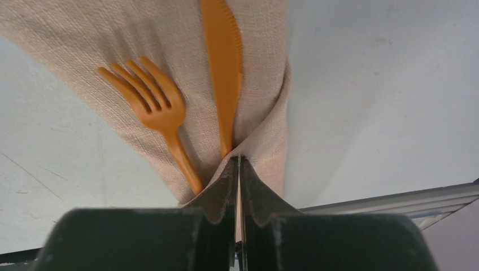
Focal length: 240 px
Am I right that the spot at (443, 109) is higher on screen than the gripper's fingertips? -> Yes.
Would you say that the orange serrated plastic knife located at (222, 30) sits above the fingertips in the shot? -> Yes.
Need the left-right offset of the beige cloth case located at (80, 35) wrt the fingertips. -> Best guess: 0.053 m left.
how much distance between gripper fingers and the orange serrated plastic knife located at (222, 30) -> Approximately 0.080 m.
